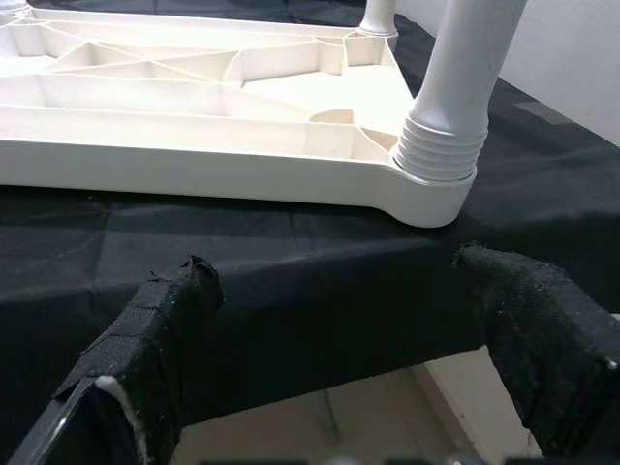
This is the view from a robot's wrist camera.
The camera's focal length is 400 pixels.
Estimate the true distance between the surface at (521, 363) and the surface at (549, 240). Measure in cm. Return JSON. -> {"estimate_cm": 23.1}
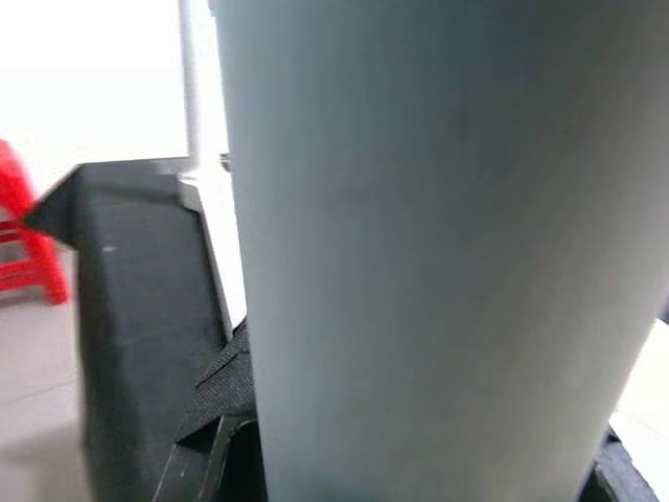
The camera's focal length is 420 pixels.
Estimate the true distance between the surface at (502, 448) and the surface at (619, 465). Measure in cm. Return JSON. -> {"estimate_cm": 2.5}
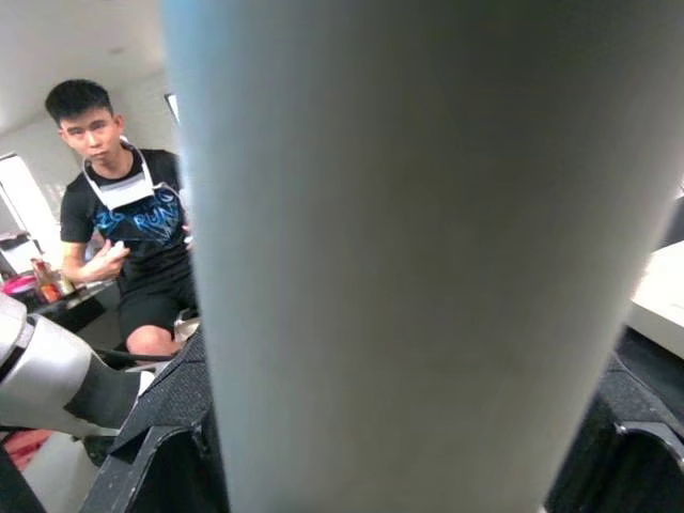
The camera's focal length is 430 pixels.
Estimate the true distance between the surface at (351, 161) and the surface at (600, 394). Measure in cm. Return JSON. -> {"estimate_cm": 5.6}
